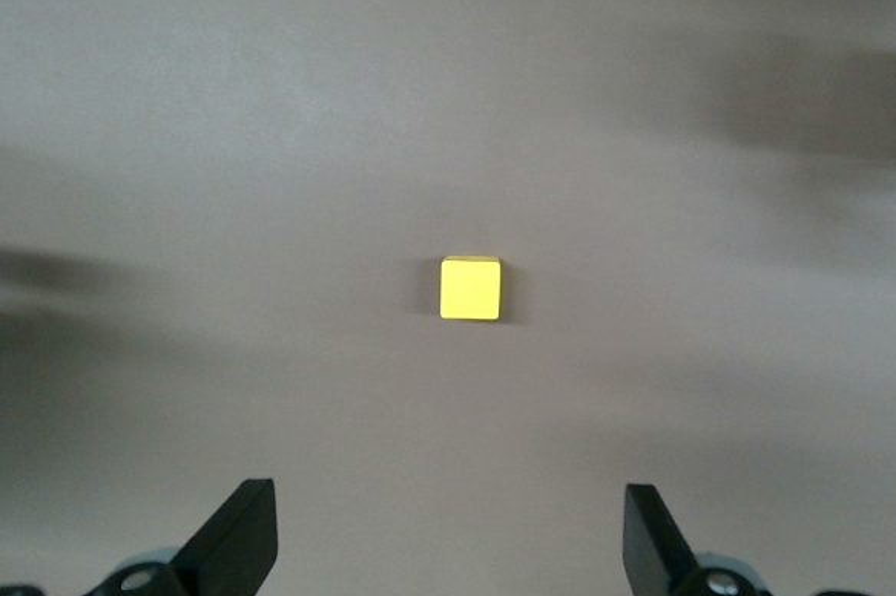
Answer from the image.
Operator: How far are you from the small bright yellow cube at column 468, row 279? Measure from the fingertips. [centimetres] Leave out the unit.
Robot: 33.8
